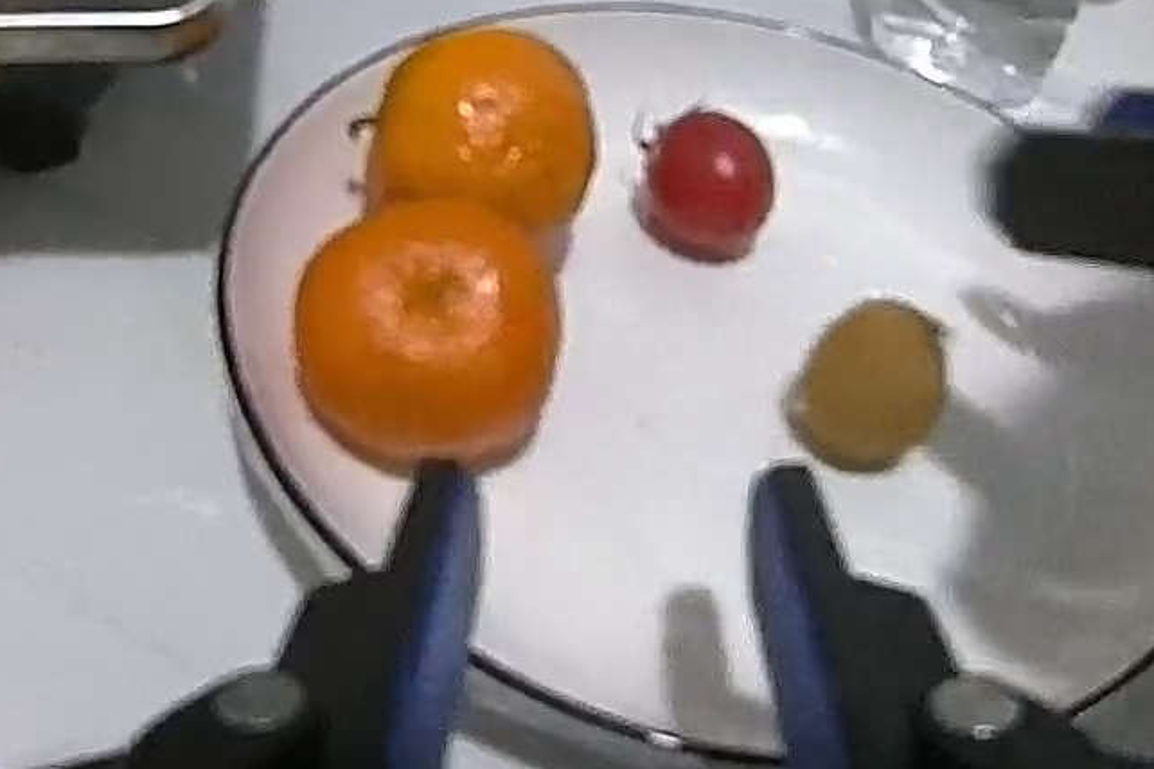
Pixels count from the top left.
Looking at the picture, what's the actual width of the red tomato near x=705, y=169 in centimeters? Number only.
Answer: 2.5
